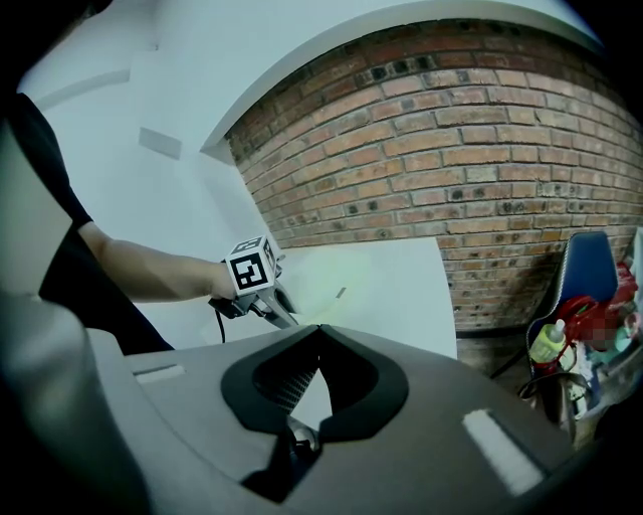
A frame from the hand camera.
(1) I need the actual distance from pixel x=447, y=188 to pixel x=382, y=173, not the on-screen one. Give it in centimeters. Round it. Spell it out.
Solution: twenty-two centimetres
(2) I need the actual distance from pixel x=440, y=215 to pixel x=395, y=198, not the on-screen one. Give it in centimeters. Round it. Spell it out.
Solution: seventeen centimetres
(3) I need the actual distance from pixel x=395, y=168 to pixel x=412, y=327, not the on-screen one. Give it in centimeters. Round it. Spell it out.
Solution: forty-five centimetres
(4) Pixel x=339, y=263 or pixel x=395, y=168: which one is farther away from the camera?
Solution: pixel x=339, y=263
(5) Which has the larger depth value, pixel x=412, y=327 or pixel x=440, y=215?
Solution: pixel x=440, y=215
